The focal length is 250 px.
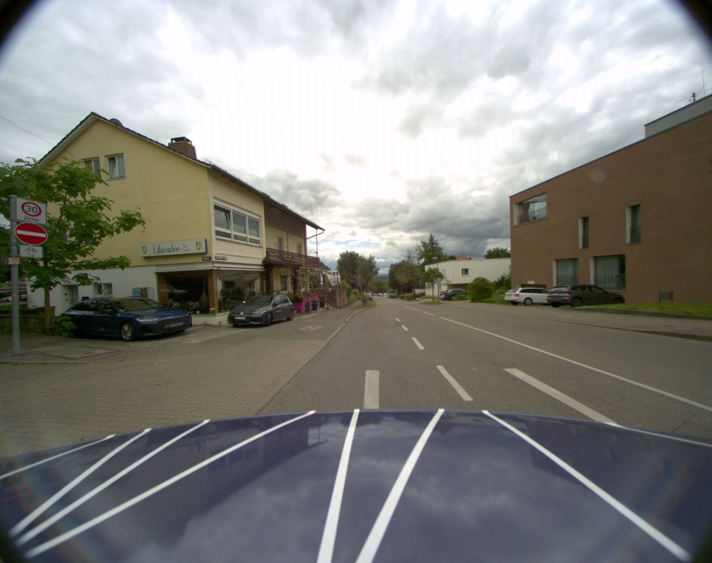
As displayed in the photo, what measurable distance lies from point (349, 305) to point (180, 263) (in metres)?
24.3

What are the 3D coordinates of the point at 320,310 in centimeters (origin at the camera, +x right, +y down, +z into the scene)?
(-327, 230, 2207)

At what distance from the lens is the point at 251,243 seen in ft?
47.4

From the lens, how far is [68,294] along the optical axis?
13.0 m

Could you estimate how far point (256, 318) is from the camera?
35.4 ft

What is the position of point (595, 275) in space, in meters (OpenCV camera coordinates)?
(18.65, -0.72, 19.56)

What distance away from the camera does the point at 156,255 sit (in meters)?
11.4

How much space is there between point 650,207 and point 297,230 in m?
25.5

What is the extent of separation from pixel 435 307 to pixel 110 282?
23.2 m

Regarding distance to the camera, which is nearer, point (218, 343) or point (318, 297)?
point (218, 343)

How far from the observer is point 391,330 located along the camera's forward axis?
10462 millimetres

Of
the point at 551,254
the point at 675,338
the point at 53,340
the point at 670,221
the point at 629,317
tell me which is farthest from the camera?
the point at 551,254

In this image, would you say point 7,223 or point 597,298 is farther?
point 597,298

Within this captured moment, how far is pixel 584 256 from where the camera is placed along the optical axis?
19952mm

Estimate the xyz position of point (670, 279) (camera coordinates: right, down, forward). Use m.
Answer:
(18.95, -0.28, 15.15)

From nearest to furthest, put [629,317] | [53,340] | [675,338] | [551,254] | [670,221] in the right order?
[675,338]
[53,340]
[629,317]
[670,221]
[551,254]

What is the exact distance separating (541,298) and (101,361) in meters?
25.1

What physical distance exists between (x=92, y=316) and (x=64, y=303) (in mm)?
7302

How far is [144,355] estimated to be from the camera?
6891 millimetres

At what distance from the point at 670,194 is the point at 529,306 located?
9985mm

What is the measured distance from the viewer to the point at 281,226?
20.7 meters

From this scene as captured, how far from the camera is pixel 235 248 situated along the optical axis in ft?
42.0
